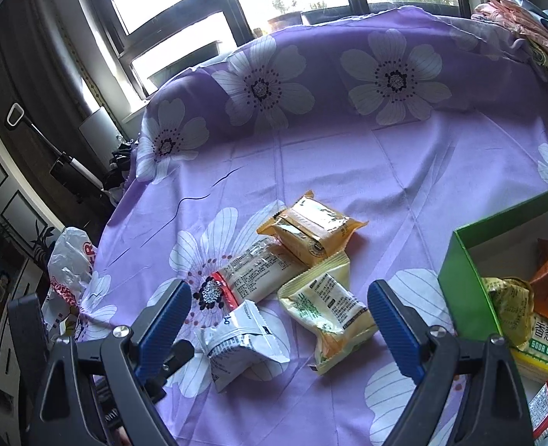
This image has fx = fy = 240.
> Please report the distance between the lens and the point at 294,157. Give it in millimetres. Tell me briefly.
Looks like 383 mm.
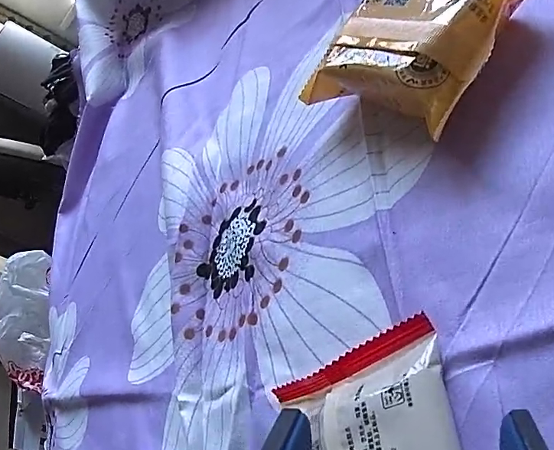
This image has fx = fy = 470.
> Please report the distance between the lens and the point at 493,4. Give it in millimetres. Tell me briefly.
Looks like 150 mm.
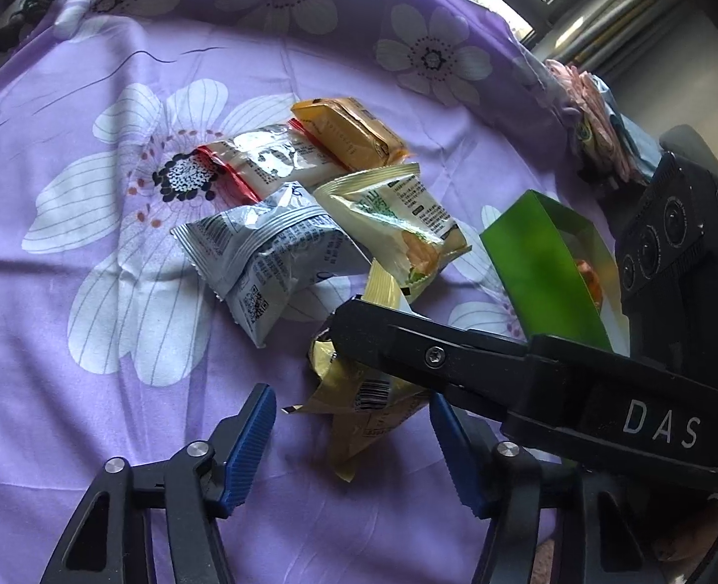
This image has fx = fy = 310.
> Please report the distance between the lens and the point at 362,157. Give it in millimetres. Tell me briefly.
Looks like 209 mm.
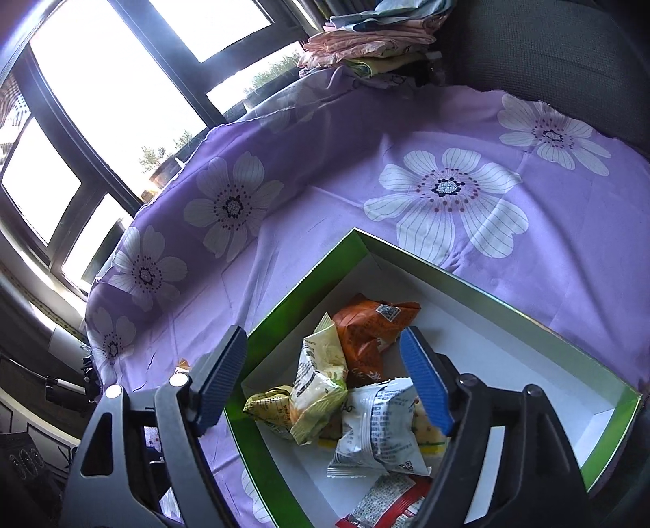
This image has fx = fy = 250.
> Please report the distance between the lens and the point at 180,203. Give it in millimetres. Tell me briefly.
Looks like 504 mm.
